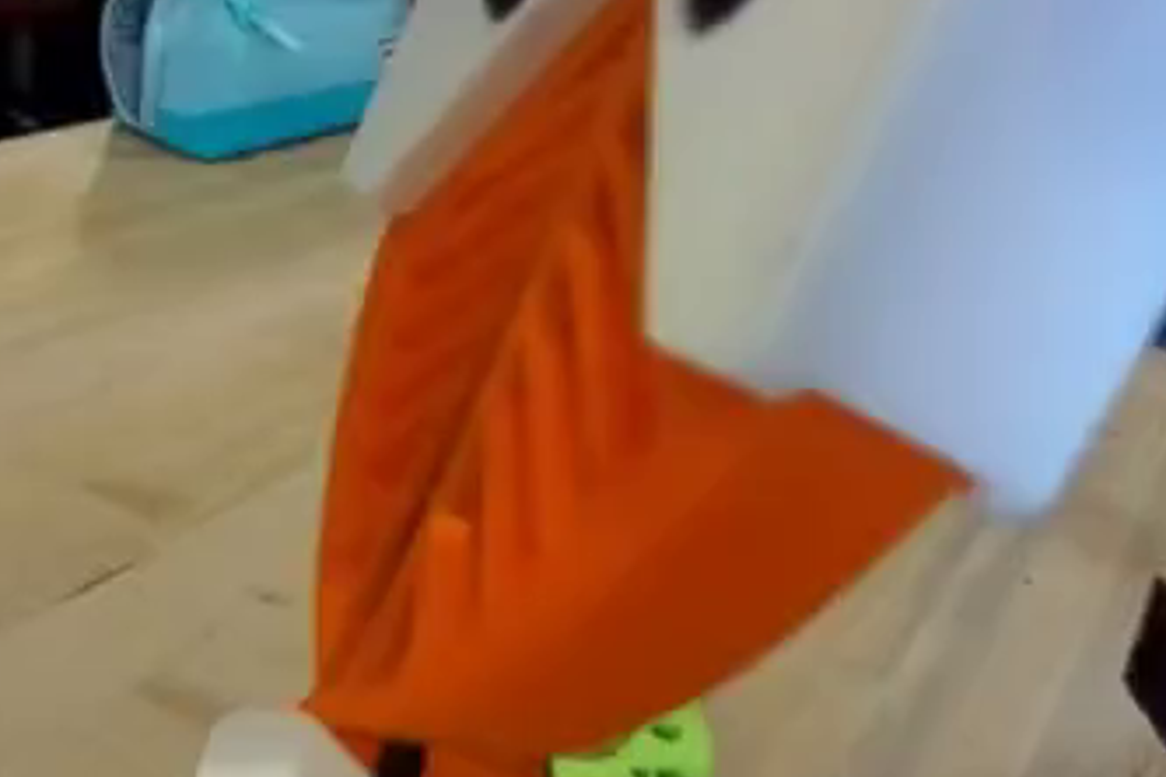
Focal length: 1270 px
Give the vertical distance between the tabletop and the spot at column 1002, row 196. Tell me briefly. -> The spot at column 1002, row 196 is 25.5cm above the tabletop.
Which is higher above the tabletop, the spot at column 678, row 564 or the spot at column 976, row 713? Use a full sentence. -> Of the spot at column 678, row 564 and the spot at column 976, row 713, the spot at column 678, row 564 is higher.
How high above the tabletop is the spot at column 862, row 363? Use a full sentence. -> Measured up from the tabletop, the spot at column 862, row 363 is at 24.5cm.
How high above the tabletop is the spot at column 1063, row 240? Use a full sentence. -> Measured up from the tabletop, the spot at column 1063, row 240 is at 25.3cm.
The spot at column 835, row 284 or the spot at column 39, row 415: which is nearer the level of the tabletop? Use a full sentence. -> Of the spot at column 835, row 284 and the spot at column 39, row 415, the spot at column 39, row 415 is lower.
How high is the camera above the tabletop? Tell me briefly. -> The camera is 27.7cm above the tabletop.
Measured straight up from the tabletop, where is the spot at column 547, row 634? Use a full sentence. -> Measured up from the tabletop, the spot at column 547, row 634 is at 21.5cm.
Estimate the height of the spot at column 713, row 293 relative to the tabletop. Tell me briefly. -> The spot at column 713, row 293 is 24.7cm above the tabletop.
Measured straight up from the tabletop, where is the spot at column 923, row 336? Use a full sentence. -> Relative to the tabletop, the height of the spot at column 923, row 336 is 24.7cm.
